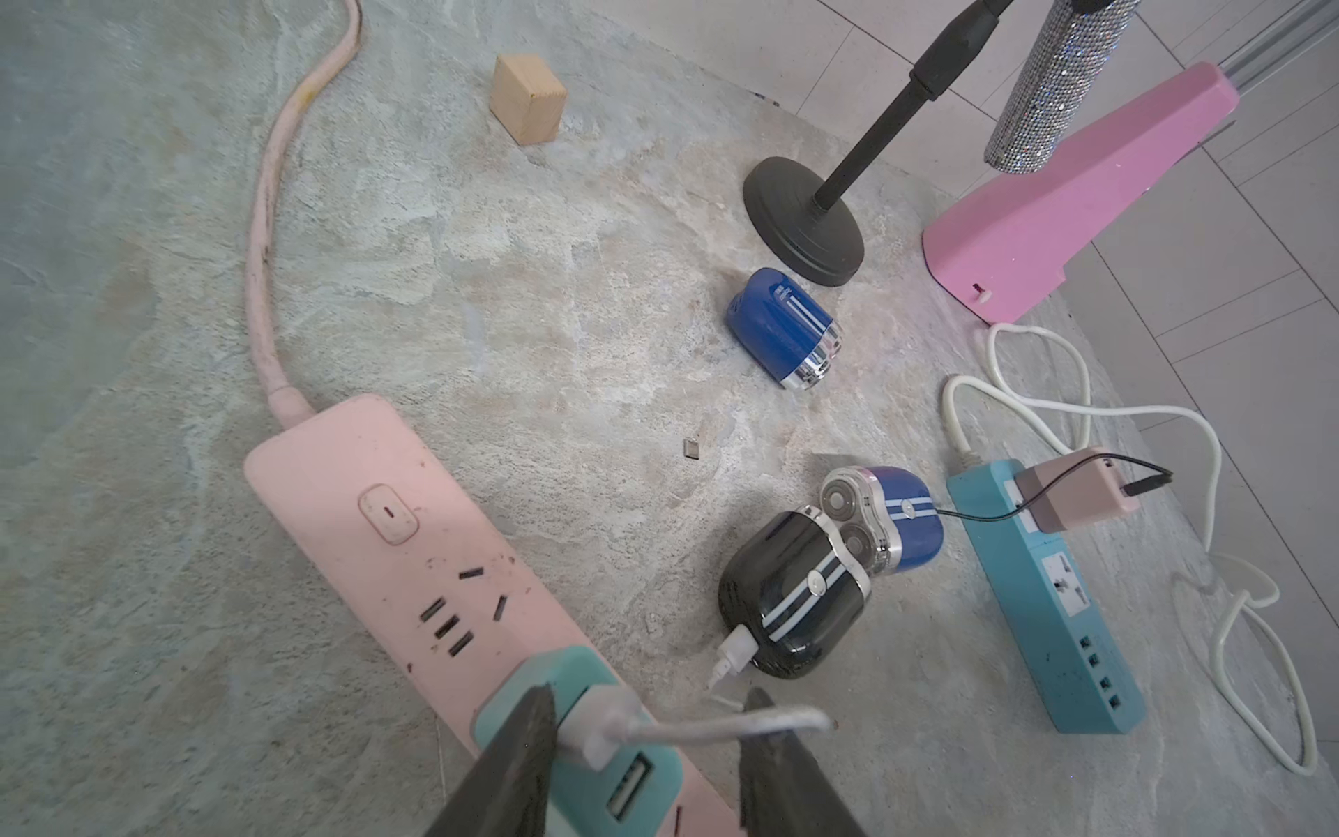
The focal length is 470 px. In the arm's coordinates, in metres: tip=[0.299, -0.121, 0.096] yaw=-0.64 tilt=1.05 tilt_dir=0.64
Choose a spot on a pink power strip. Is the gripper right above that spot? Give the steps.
Pink power strip: pixel (351, 480)
Going straight down, the gripper lands at: (646, 705)
Gap right in the image ≈ -0.073 m
Gap up in the image ≈ 0.061 m
Image right, in the arm's axes = (cos(yaw), sin(yaw)) = (cos(-0.64), sin(-0.64)) = (0.802, -0.597)
Image up, in the arm's axes = (-sin(yaw), cos(yaw)) = (0.597, 0.802)
Move = gap right · image right + gap up · image up = -0.073 · (0.802, -0.597) + 0.061 · (0.597, 0.802) = (-0.022, 0.093) m
Goal = tip + move = (0.299, -0.121) + (-0.022, 0.093) = (0.277, -0.028) m
Distance to move = √((-0.022)² + 0.093²) = 0.096 m
Lined up (within 0.02 m)? 0.096 ≥ 0.02, so no
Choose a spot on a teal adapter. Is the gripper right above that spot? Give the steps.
Teal adapter: pixel (1071, 655)
Going straight down, the gripper lands at: (646, 705)
Gap right in the image ≈ 0.305 m
Gap up in the image ≈ 0.028 m
Image right, in the arm's axes = (cos(yaw), sin(yaw)) = (cos(-0.64), sin(-0.64)) = (0.802, -0.597)
Image up, in the arm's axes = (-sin(yaw), cos(yaw)) = (0.597, 0.802)
Move = gap right · image right + gap up · image up = 0.305 · (0.802, -0.597) + 0.028 · (0.597, 0.802) = (0.261, -0.160) m
Goal = tip + move = (0.299, -0.121) + (0.261, -0.160) = (0.560, -0.281) m
Distance to move = √(0.261² + (-0.160)²) = 0.306 m
Lined up (within 0.02 m)? 0.306 ≥ 0.02, so no
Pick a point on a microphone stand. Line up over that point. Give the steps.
Microphone stand: pixel (802, 219)
Going straight down, the gripper lands at: (646, 705)
Gap right in the image ≈ 0.168 m
Gap up in the image ≈ 0.320 m
Image right, in the arm's axes = (cos(yaw), sin(yaw)) = (cos(-0.64), sin(-0.64)) = (0.802, -0.597)
Image up, in the arm's axes = (-sin(yaw), cos(yaw)) = (0.597, 0.802)
Move = gap right · image right + gap up · image up = 0.168 · (0.802, -0.597) + 0.320 · (0.597, 0.802) = (0.326, 0.156) m
Goal = tip + move = (0.299, -0.121) + (0.326, 0.156) = (0.625, 0.035) m
Distance to move = √(0.326² + 0.156²) = 0.361 m
Lined up before moving (within 0.02 m)? 0.361 ≥ 0.02, so no
